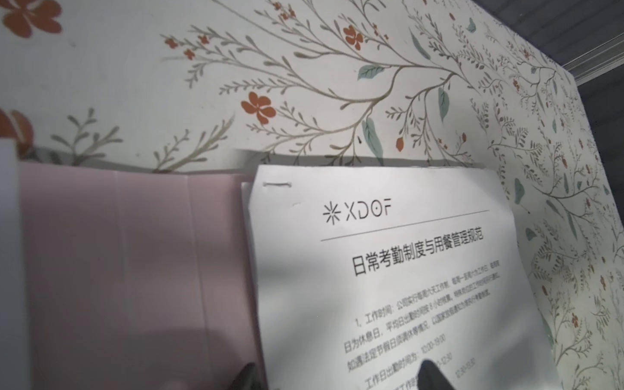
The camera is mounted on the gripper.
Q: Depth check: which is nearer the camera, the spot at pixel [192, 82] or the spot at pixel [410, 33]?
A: spot at pixel [192, 82]
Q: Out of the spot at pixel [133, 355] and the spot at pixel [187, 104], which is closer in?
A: spot at pixel [133, 355]
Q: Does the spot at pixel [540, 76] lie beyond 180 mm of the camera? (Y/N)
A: Y
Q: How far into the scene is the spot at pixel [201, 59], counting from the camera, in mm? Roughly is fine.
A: 127
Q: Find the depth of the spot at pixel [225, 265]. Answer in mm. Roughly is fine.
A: 107
